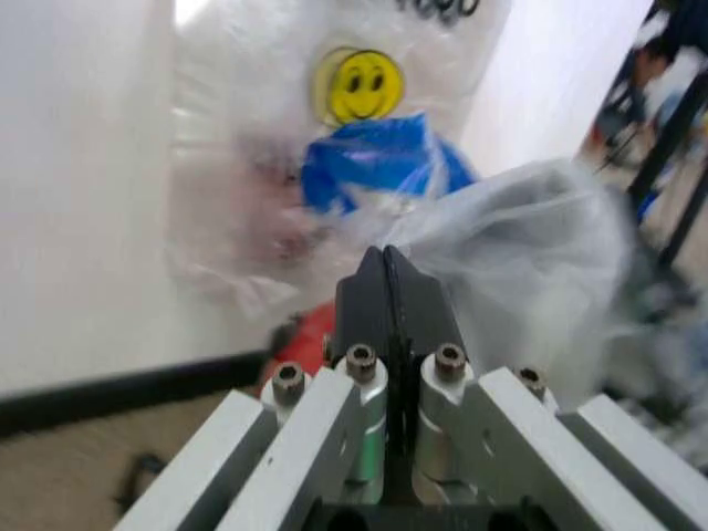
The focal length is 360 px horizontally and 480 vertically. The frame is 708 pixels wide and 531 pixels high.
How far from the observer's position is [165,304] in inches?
16.53

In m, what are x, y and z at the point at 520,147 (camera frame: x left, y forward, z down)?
(-0.269, 0.574, -0.145)

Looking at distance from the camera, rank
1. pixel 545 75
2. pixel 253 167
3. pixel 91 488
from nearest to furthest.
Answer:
1. pixel 253 167
2. pixel 91 488
3. pixel 545 75

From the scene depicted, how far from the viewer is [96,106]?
30.1 cm

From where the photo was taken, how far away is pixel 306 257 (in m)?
0.40

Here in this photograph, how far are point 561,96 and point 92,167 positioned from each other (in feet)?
2.05

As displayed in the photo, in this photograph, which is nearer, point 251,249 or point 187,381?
point 251,249

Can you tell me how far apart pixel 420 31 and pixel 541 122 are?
29.1 centimetres

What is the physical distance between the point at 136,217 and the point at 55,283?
0.09 m

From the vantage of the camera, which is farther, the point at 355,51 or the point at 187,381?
the point at 187,381

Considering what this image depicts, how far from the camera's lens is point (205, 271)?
345mm

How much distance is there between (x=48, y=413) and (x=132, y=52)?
0.33m

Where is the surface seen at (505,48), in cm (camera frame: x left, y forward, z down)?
(-19.8, 46.5, -21.5)

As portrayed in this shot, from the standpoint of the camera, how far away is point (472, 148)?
0.53m

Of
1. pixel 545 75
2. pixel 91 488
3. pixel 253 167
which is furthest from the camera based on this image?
pixel 545 75

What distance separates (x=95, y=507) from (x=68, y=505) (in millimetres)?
27

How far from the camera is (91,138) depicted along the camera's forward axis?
0.31m

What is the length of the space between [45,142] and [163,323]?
18.8 cm

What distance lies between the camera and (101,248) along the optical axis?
0.36m

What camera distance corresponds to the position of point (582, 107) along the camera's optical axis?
598mm

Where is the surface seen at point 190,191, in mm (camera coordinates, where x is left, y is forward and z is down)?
(141, 310, -50)

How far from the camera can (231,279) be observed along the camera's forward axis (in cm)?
36.0

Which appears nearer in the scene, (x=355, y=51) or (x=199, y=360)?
(x=355, y=51)
